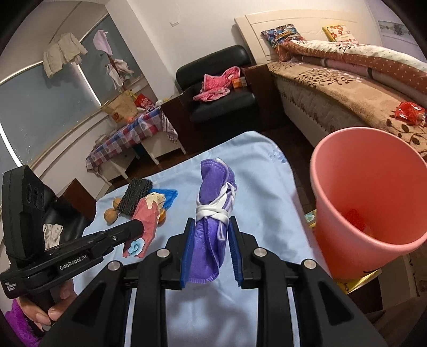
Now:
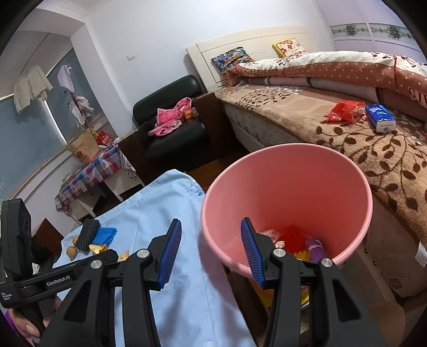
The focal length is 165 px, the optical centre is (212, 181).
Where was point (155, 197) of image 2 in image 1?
[231, 159]
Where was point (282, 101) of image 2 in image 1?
[346, 85]
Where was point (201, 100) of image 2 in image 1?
[253, 70]
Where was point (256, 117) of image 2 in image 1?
[317, 96]
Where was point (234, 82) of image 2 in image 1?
[285, 58]
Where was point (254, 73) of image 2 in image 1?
[310, 52]
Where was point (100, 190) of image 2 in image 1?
[134, 152]
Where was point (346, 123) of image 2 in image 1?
[411, 123]
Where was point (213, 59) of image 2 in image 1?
[263, 32]
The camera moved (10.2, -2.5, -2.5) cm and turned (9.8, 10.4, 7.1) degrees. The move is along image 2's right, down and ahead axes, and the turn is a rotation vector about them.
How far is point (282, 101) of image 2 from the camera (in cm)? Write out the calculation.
In image 1: (346, 85)
Lens distortion: too large to triangulate
Depth ≈ 51.2 cm
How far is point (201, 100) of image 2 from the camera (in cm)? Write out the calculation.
In image 1: (253, 70)
Lens distortion: too large to triangulate
Depth ≈ 113.1 cm
